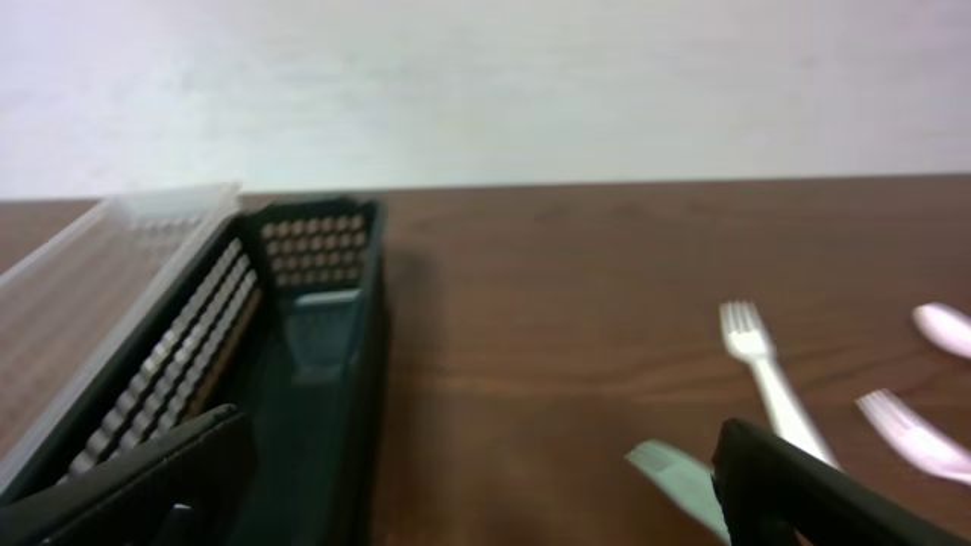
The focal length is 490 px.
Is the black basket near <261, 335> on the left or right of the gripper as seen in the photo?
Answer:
left
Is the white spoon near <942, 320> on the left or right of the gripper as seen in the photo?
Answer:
right
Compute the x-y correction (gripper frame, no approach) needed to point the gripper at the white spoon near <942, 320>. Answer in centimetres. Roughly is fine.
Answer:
right 32 centimetres; down 10 centimetres
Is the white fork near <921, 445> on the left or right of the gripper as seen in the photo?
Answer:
right
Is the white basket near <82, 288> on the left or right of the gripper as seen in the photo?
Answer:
left
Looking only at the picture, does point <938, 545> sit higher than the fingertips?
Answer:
no
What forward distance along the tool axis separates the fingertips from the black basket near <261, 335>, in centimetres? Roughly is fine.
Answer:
26 centimetres
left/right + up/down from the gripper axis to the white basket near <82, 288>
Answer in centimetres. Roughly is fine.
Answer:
left 31 centimetres; down 10 centimetres
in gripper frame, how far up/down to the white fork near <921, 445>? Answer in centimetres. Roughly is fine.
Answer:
down 13 centimetres
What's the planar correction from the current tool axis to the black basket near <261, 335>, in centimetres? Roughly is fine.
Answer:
left 18 centimetres; down 14 centimetres
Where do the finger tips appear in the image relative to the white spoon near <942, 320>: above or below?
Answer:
below
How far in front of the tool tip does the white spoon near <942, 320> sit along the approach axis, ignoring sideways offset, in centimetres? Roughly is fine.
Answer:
22 centimetres
